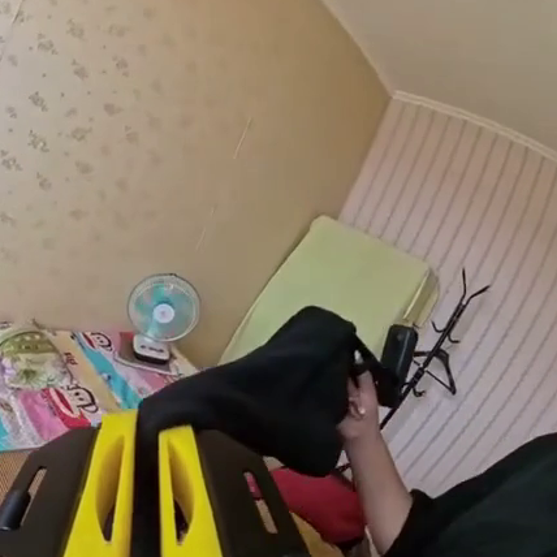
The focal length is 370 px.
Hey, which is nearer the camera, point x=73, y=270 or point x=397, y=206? point x=73, y=270
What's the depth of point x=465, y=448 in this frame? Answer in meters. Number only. 2.55
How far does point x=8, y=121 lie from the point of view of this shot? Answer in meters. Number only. 1.22
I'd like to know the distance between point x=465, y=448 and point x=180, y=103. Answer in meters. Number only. 2.91
